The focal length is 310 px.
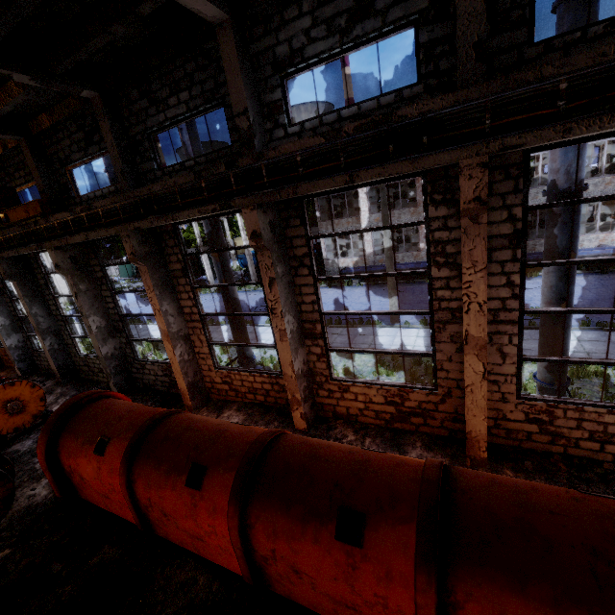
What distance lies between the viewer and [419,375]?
10.9 metres

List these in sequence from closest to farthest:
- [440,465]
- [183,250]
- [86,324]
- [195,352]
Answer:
[440,465], [183,250], [195,352], [86,324]

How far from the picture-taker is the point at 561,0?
5285 mm

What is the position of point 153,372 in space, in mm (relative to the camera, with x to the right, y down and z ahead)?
(-6415, 2698, 12789)

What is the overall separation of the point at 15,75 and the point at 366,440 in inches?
476

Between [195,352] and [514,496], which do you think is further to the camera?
[195,352]

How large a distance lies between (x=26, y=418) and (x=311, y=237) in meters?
13.0

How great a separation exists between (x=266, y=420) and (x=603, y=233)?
24.4 meters

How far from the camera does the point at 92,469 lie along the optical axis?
7082 millimetres

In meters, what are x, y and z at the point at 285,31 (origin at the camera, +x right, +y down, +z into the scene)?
(-0.45, -5.71, 6.35)

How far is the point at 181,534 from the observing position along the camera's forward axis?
612 cm

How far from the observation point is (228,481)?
538 cm

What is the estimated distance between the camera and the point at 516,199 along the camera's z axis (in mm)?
5660

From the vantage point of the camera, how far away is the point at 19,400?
11.5 meters

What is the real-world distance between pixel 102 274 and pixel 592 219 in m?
37.7

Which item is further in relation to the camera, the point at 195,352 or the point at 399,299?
the point at 399,299

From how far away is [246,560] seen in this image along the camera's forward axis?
17.1 ft

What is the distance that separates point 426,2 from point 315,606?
33.3ft

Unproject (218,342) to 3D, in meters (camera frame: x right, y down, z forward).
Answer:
(-3.05, 1.20, 10.55)

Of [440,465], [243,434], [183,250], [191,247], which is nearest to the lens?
[440,465]

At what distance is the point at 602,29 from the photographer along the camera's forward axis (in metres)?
4.54

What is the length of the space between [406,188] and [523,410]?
1912 inches

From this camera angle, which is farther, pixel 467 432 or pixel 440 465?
pixel 467 432
